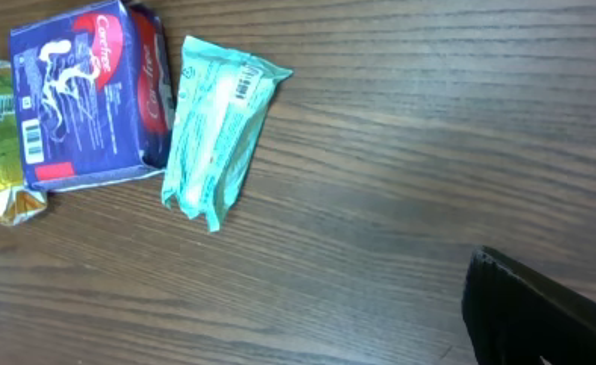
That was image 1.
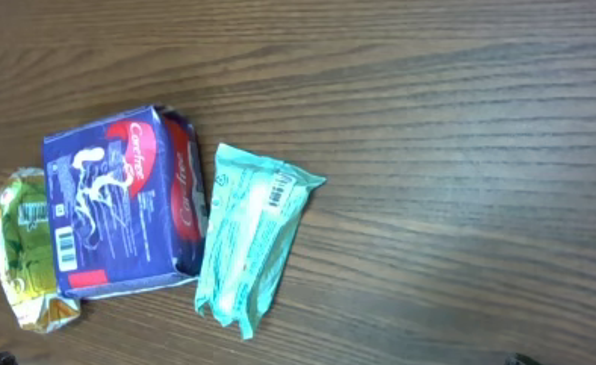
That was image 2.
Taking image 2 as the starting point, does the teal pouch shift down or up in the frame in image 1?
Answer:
up
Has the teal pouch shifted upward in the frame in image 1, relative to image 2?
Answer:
yes
